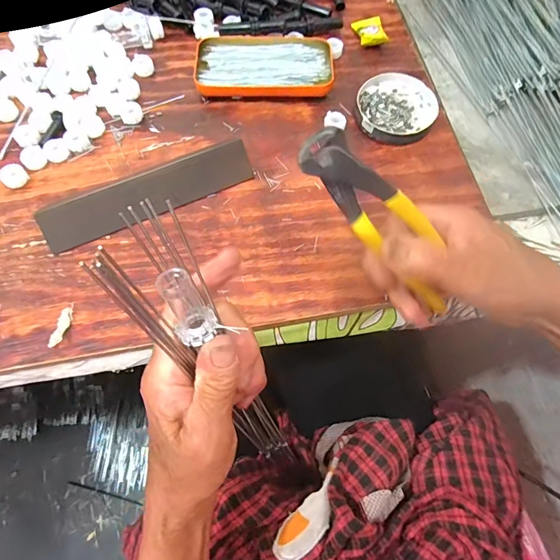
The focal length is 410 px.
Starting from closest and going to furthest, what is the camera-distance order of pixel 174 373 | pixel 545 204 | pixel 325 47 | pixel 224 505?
pixel 174 373 < pixel 224 505 < pixel 545 204 < pixel 325 47

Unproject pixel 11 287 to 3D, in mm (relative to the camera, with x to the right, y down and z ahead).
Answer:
(-231, 6, 353)

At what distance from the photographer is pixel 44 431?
949mm

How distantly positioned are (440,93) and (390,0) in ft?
0.488

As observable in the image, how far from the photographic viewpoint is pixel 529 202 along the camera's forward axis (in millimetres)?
398

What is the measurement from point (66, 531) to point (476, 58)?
117.0 cm

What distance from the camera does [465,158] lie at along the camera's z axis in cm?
41.7

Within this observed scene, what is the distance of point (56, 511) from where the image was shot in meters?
0.931

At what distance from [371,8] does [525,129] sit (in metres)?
0.234

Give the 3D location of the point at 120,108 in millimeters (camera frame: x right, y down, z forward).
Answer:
(-164, -176, 420)

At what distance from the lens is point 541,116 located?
428 millimetres

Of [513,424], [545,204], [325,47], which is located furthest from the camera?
[513,424]

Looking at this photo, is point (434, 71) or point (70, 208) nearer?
point (70, 208)

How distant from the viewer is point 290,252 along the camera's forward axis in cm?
36.9

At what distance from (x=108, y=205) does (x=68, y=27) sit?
252 mm

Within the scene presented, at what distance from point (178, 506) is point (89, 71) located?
0.433 m

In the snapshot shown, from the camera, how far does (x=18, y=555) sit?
910 millimetres

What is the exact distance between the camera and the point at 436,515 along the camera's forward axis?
34.0 cm

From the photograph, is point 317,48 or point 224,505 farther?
point 317,48

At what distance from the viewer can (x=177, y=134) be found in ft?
1.371

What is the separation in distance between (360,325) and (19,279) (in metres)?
0.304

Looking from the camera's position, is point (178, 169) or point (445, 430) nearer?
point (178, 169)

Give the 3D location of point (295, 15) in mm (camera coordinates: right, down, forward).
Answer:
(18, -306, 473)
